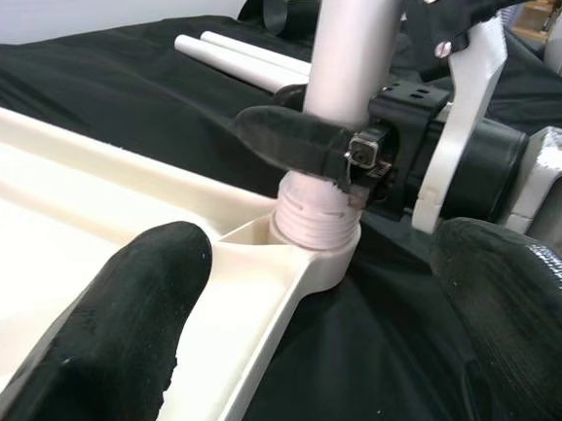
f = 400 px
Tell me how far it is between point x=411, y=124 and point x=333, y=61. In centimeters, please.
Around 4.5 cm.
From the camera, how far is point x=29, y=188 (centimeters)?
Approximately 24.6 cm.
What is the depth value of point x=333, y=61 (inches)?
6.9 in.
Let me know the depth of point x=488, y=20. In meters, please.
0.135 m.
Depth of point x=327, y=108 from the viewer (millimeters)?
Somewhere near 183 mm.
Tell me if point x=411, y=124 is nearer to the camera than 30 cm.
Yes.
